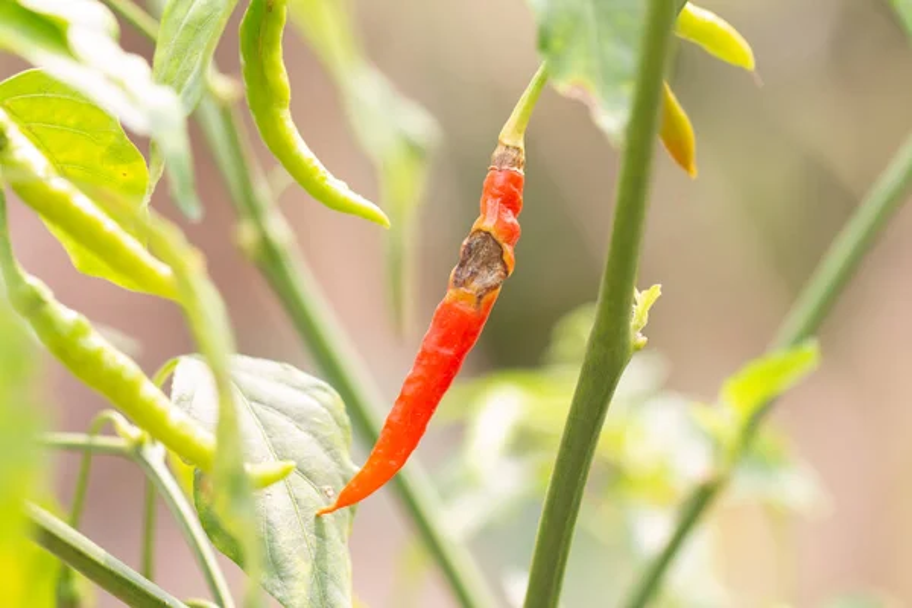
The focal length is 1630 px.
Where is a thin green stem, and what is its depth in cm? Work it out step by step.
Location: (87, 468)
Opposite edges: (70, 525), (105, 411)
Size in the image = sqrt((105 - 70)^2 + (525 - 411)^2) = 119 px
Actual size ≈ 2.2 cm
Distance = focal length * actual size / size in the image = 1630 * 2.2 / 119 = 30.1 cm
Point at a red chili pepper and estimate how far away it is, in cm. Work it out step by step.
Location: (456, 309)
Opposite edges: (353, 503), (544, 69)
Size in the image = sqrt((544 - 353)^2 + (503 - 69)^2) = 474 px
Actual size ≈ 7.7 cm
Distance = focal length * actual size / size in the image = 1630 * 7.7 / 474 = 26.5 cm
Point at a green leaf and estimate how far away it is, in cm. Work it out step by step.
Location: (768, 377)
Opposite edges: (725, 403), (818, 348)
Size in the image = sqrt((818 - 725)^2 + (403 - 348)^2) = 108 px
Actual size ≈ 2.5 cm
Distance = focal length * actual size / size in the image = 1630 * 2.5 / 108 = 37.7 cm
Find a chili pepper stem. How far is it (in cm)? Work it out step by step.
Location: (523, 111)
Opposite edges: (506, 145), (546, 64)
Size in the image = sqrt((546 - 506)^2 + (145 - 64)^2) = 90 px
Actual size ≈ 1.5 cm
Distance = focal length * actual size / size in the image = 1630 * 1.5 / 90 = 27.2 cm
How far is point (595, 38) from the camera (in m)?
0.320
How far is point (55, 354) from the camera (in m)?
0.239
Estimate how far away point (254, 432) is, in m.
0.281
